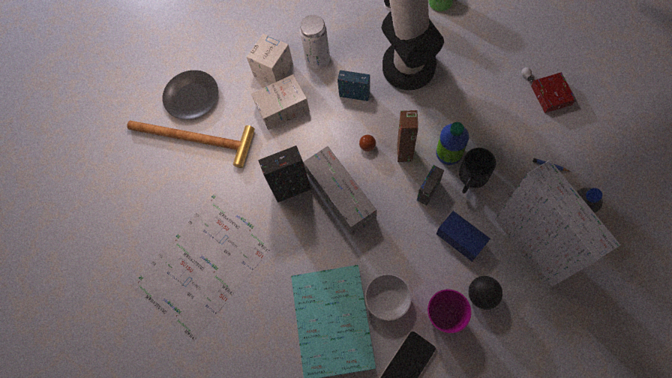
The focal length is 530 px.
1. distance from camera to the spot at pixel 244,72 in meters?
About 1.46 m
2. Distance from camera to the plate at 190,94: does it exceed 2 m?
No
3. In this image, is the book at 332,322 over 0.5 m away from the camera?
Yes
4. Range to the block at 463,235 in meters?
About 1.21 m
5. Is the bowl at 388,297 out past 2 m from the camera?
No
